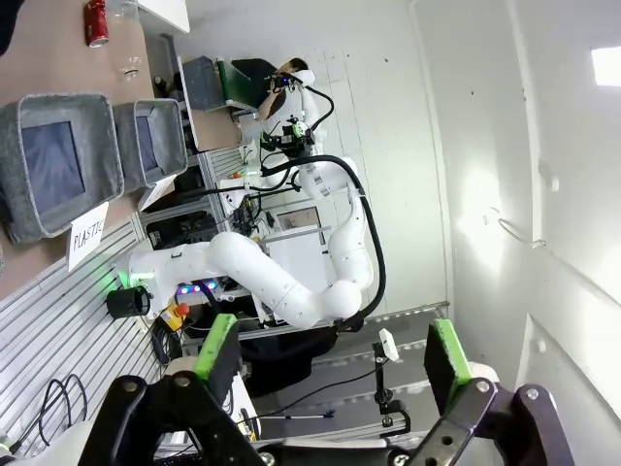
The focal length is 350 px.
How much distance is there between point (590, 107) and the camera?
3.823 ft

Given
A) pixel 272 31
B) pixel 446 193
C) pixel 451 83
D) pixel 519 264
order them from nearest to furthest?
1. pixel 519 264
2. pixel 451 83
3. pixel 272 31
4. pixel 446 193

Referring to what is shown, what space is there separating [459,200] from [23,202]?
328.3 cm

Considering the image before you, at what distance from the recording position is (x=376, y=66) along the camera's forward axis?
3085 millimetres

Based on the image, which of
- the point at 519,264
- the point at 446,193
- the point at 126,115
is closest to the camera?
the point at 126,115

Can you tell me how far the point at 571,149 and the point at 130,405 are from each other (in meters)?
1.962

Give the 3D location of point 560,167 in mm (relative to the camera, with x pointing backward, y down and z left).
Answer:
(-1524, -379, -1338)

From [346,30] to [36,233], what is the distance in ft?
10.930

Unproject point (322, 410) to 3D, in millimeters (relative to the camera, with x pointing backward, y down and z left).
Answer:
(-2924, 1553, -110)

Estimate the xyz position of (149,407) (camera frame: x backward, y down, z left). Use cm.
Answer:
(-8.8, 5.0, 4.7)

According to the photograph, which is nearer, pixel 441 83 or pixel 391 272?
pixel 441 83

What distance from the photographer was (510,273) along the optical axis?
232.5 cm

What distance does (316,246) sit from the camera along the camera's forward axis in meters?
2.148

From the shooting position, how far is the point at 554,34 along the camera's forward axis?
1.226 m

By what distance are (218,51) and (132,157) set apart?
9.417 feet

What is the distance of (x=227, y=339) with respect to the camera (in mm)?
122

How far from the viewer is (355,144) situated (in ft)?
10.903

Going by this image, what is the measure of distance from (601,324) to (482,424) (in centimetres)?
193.0

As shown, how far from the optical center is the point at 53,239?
53.1 centimetres

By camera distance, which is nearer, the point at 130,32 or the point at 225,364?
the point at 225,364

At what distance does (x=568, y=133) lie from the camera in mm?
1392

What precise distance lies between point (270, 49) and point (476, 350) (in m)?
3.607

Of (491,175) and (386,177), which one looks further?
(386,177)
